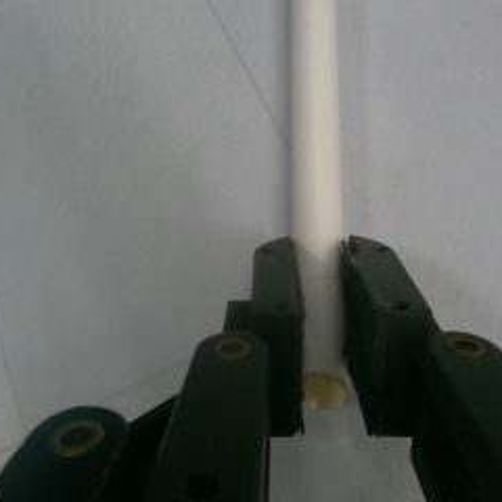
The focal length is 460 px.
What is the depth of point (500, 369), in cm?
6.3
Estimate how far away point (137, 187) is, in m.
0.13
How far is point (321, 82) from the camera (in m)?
0.11
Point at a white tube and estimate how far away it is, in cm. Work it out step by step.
Location: (318, 235)
Edge pixels: (291, 205), (341, 204)
Size in pixels = sqrt((341 - 291)^2 + (205 - 204)^2) = 50 px
Actual size: about 1.1 cm
Depth = focal length * actual size / size in pixels = 460 * 1.1 / 50 = 10.1 cm
